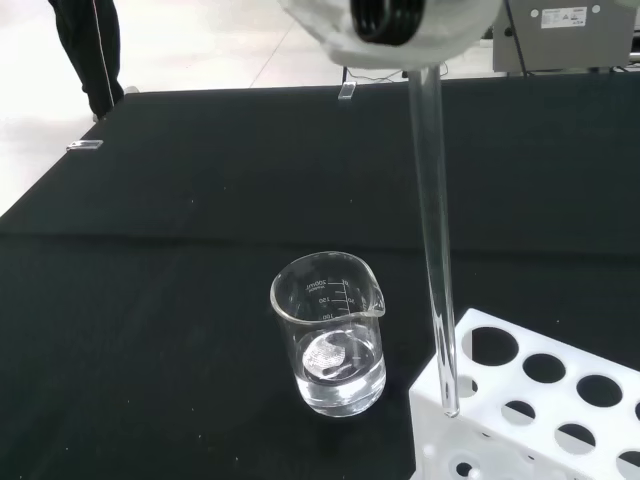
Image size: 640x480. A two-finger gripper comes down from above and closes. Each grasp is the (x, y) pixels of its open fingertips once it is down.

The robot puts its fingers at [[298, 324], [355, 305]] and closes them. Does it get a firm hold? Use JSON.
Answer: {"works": false, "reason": "too_narrow"}

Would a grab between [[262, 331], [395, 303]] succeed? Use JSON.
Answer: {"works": true}

